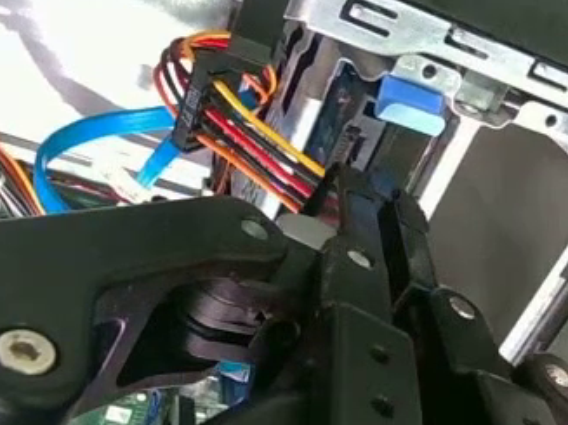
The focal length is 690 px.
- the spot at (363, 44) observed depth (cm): 15
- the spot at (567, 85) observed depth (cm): 16
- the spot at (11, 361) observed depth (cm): 7
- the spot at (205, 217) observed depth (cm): 11
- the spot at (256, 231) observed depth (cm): 11
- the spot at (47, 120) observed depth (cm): 33
